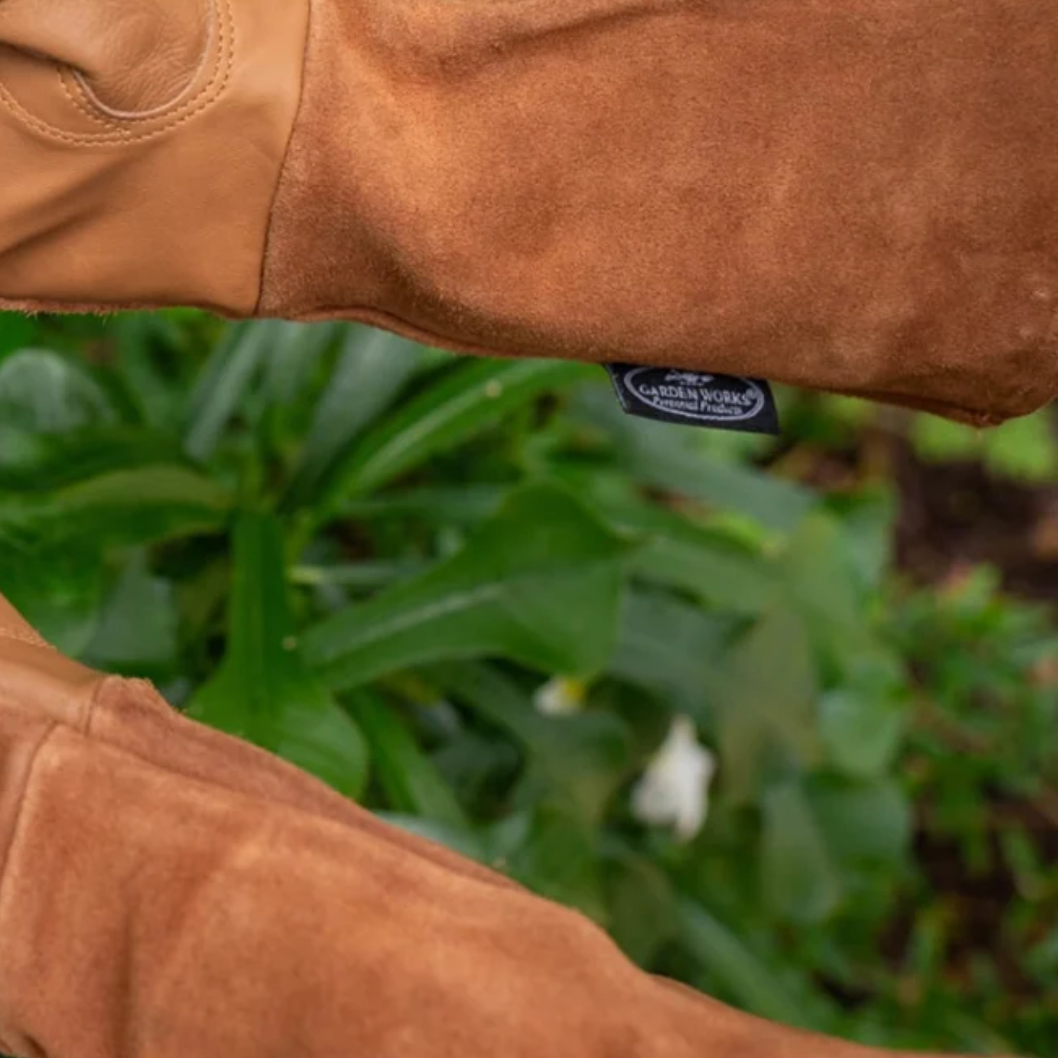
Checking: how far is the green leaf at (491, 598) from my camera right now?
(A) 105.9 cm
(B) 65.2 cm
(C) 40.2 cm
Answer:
(B) 65.2 cm
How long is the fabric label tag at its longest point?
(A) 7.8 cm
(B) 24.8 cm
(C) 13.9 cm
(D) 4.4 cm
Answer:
(D) 4.4 cm
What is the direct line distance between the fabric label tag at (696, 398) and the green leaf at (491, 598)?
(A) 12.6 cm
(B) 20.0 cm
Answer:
(A) 12.6 cm
